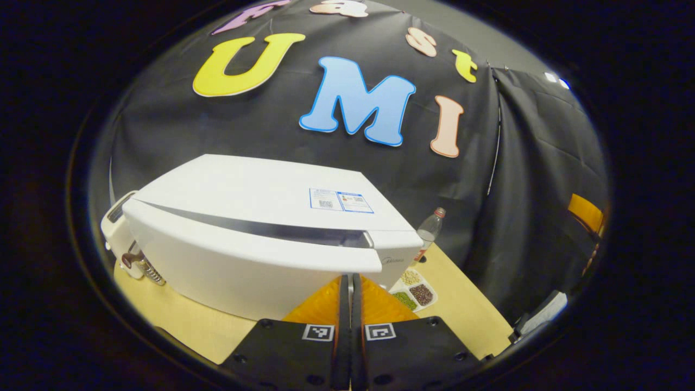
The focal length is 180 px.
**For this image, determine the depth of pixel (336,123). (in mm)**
approx. 483 millimeters

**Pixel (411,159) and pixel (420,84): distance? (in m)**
approx. 0.353 meters

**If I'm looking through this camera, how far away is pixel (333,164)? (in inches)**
approx. 21.2 inches

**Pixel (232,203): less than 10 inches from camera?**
yes

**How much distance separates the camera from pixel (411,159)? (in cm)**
approx. 60.5 centimeters

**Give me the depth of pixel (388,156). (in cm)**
approx. 57.9 centimeters

